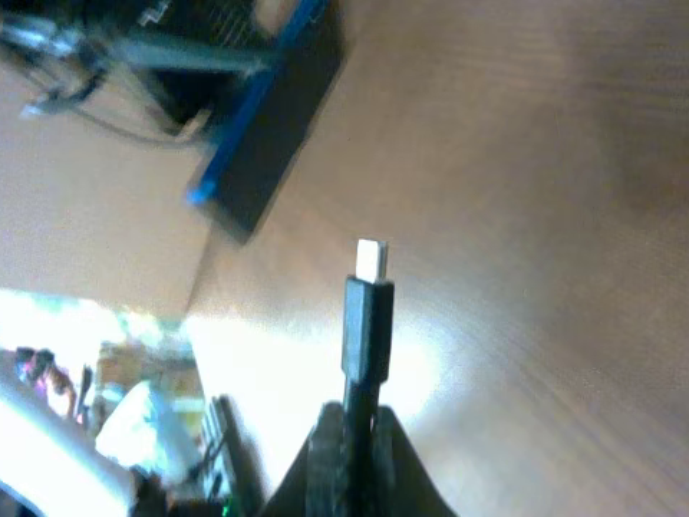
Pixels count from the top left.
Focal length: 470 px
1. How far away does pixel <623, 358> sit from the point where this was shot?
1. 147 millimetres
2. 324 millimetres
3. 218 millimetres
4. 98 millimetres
3.
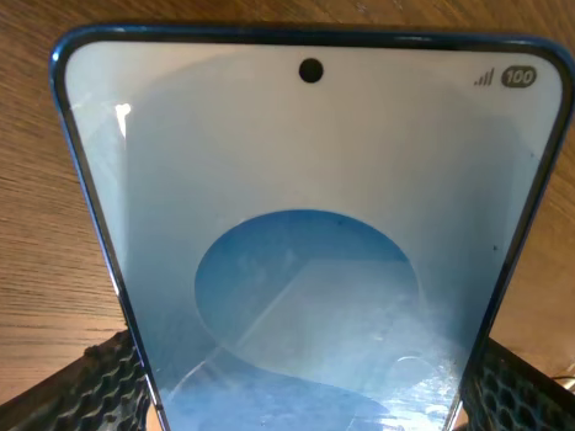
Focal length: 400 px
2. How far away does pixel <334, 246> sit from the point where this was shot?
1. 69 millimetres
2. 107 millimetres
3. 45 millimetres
1.
